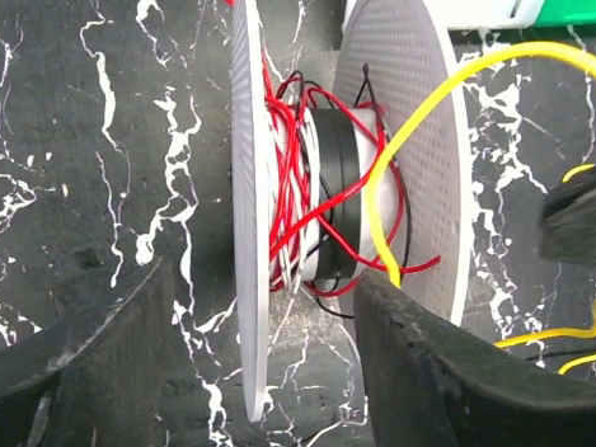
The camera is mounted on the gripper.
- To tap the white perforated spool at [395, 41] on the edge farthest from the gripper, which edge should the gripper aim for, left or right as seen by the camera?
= right
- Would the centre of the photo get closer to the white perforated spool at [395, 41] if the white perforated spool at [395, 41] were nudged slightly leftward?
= yes
